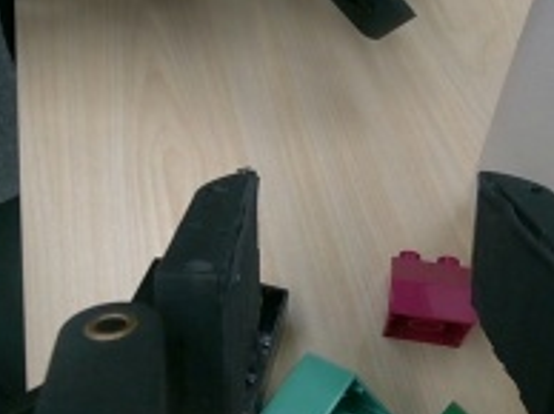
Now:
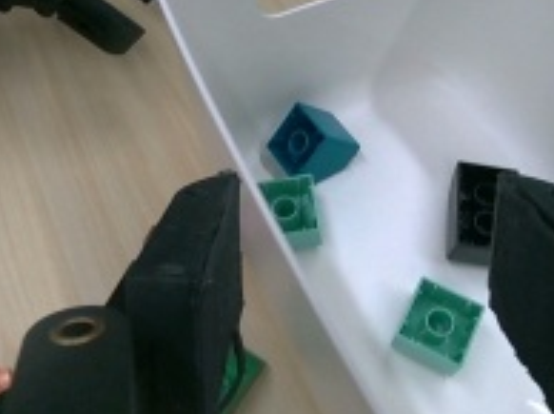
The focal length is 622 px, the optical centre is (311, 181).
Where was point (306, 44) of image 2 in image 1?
out of view
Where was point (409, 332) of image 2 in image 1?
out of view
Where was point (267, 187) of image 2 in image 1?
hidden
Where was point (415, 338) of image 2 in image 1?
out of view
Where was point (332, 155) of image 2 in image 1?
out of view
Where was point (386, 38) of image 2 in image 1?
out of view
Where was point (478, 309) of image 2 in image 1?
out of view
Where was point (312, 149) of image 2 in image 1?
out of view
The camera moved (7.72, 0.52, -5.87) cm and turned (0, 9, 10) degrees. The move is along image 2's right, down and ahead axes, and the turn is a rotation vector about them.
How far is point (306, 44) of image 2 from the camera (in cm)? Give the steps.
Same point in image 1: out of view, so can't triangulate
Depth: about 31.0 cm
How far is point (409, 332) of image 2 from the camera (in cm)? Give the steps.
Same point in image 1: out of view, so can't triangulate
Depth: about 28.0 cm
